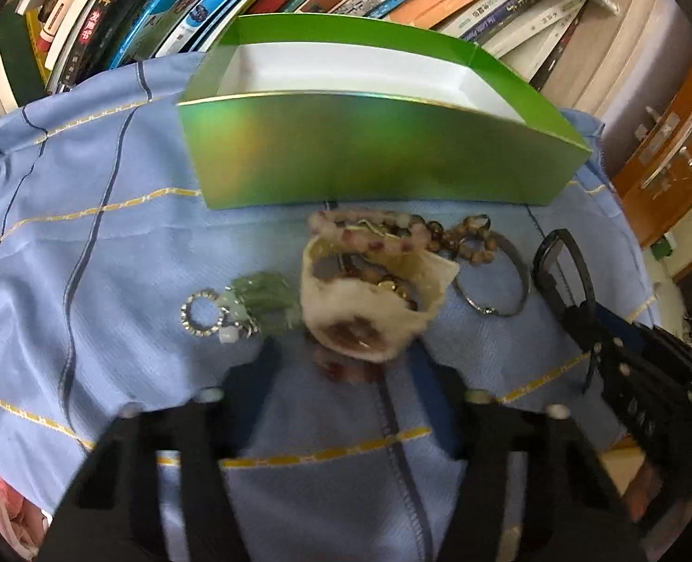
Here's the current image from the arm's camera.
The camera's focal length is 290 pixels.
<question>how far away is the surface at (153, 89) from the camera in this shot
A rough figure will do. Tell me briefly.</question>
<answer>Roughly 19 centimetres.</answer>
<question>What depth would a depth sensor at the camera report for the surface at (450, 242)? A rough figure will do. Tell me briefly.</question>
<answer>About 16 centimetres from the camera.</answer>
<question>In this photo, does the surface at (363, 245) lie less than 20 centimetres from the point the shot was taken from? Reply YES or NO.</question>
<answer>YES</answer>
